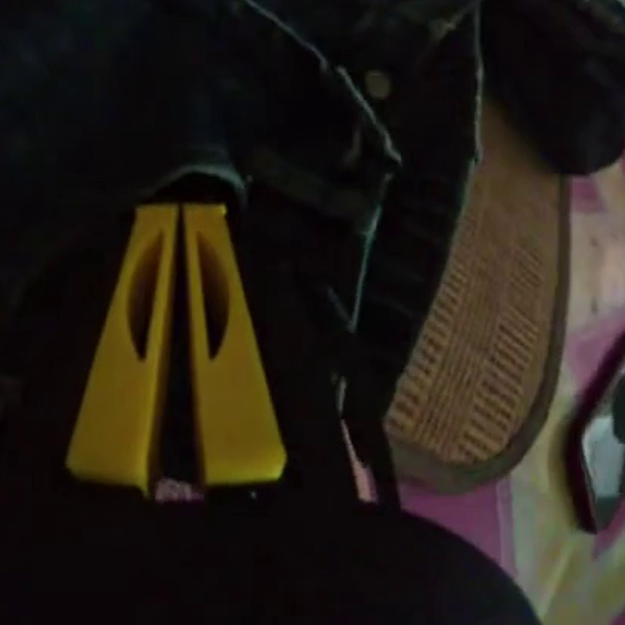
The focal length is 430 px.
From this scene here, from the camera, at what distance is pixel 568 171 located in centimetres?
36.5

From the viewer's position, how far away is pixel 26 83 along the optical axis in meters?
0.157

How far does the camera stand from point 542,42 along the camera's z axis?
306mm

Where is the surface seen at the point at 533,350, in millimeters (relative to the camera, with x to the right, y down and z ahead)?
(163, 34, 312)

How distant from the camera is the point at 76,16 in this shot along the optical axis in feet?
0.565

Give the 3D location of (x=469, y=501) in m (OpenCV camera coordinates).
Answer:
(0.105, 0.123, 0.275)

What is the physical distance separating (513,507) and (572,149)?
29.0cm

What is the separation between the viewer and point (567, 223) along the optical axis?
368 mm

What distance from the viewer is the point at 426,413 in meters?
0.253

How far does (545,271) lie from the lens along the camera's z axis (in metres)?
0.336

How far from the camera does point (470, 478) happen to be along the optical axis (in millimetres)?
264

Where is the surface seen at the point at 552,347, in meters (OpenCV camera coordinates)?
(0.184, 0.034, 0.322)

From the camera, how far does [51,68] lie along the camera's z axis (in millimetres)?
164
